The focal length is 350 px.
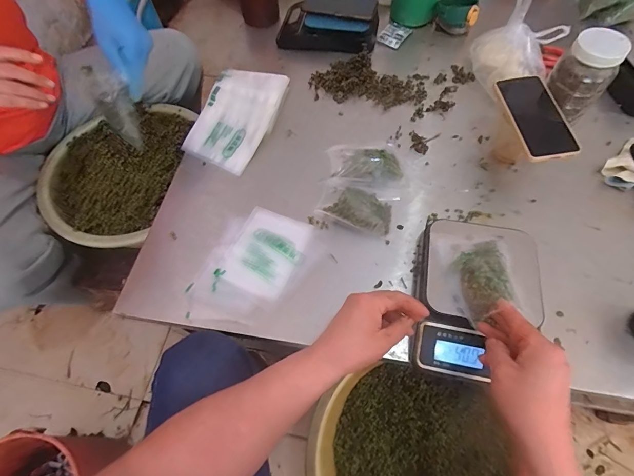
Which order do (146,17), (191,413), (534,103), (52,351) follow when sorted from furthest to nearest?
(146,17), (52,351), (534,103), (191,413)

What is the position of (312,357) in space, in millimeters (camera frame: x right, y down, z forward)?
(-5, 125, 360)

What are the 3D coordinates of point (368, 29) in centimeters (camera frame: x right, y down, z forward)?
(11.8, -47.7, 78.9)

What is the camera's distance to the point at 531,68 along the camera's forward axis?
0.63 metres

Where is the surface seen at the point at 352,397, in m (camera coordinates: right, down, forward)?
(0.062, 0.283, 0.612)

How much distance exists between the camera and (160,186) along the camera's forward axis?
69.8 centimetres

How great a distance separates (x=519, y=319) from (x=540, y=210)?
0.990ft

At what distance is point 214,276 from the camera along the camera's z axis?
52.3 cm

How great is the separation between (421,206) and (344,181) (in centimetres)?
13.8

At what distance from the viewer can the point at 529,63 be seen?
24.71 inches

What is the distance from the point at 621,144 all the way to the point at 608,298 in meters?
0.32

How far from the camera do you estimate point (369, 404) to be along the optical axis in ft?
1.98

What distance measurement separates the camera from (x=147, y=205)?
27.85 inches

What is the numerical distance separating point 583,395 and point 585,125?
0.49m

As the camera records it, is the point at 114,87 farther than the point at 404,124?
No

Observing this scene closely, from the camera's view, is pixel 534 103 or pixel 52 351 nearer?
pixel 534 103

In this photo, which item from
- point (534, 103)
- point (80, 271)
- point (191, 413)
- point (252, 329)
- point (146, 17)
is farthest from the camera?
point (146, 17)

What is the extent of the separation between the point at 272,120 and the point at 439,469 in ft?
2.27

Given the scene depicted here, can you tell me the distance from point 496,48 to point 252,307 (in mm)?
642

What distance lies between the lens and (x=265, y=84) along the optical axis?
694mm

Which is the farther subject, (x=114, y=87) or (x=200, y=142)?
(x=200, y=142)

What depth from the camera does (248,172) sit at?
647 mm

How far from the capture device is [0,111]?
63.7cm
